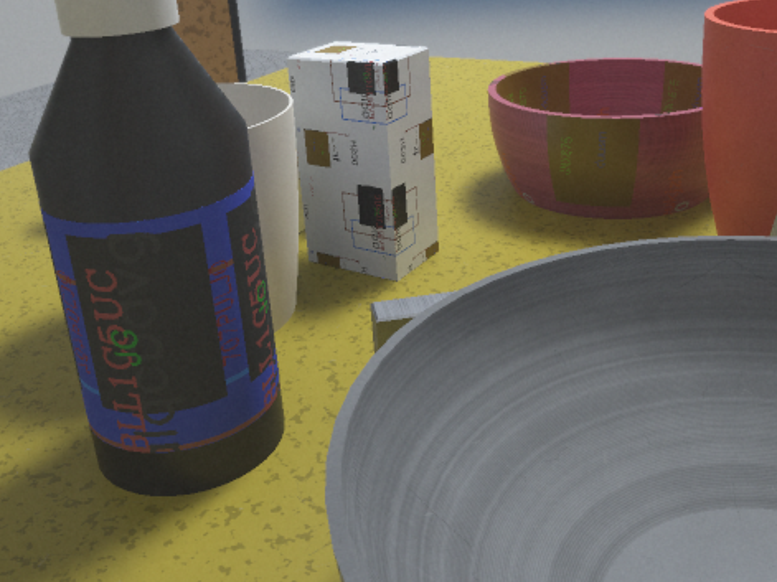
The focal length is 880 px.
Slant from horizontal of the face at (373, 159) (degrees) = 90
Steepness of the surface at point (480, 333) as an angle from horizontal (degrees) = 71
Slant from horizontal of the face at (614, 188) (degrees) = 72
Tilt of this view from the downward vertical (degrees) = 64
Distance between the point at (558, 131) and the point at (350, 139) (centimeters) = 10
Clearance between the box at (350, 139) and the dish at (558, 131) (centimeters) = 6
